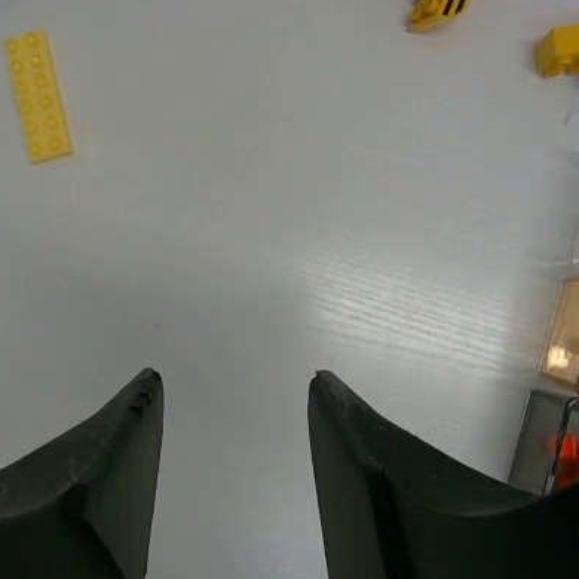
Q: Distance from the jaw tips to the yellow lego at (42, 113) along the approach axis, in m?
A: 0.304 m
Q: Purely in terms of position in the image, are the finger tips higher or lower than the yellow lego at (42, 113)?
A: lower
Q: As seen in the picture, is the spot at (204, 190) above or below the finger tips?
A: above
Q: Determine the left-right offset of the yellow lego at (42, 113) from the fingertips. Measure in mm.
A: left: 143 mm
